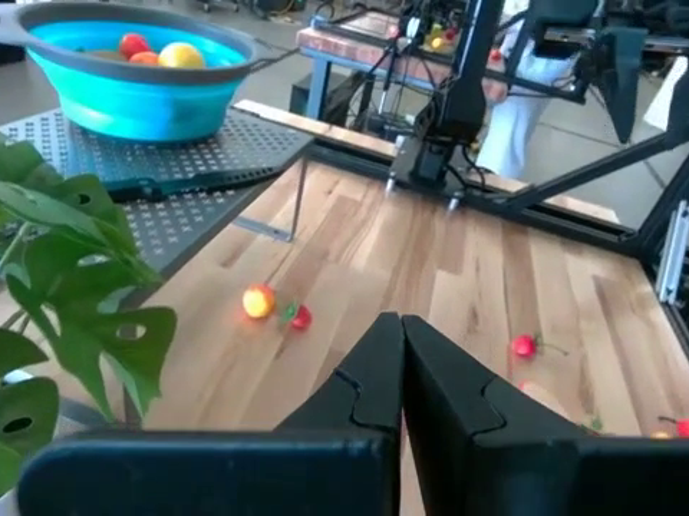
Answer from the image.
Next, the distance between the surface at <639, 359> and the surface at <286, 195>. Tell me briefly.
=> Roughly 50.1 centimetres.
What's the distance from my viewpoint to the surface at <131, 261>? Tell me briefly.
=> About 22.0 centimetres from the camera.
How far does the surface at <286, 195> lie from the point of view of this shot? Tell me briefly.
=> Approximately 68.2 centimetres.
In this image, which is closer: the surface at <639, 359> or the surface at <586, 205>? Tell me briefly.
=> The surface at <639, 359>, by the look of it.
